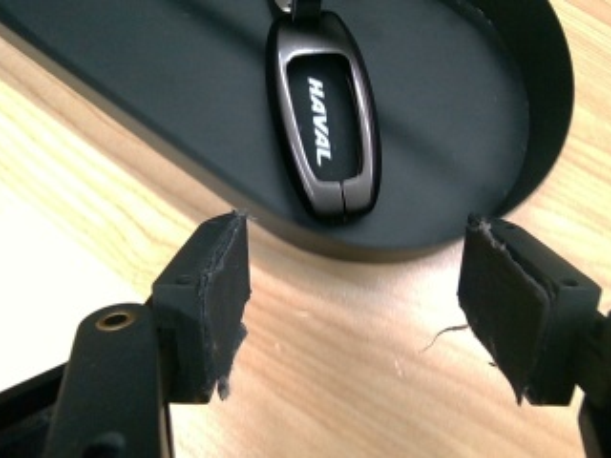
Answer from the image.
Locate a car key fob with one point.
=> (x=325, y=123)
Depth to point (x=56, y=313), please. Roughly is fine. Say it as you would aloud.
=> Six inches.
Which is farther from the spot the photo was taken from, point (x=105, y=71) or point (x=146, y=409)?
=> Point (x=105, y=71).
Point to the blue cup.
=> Can't see any blue cup.
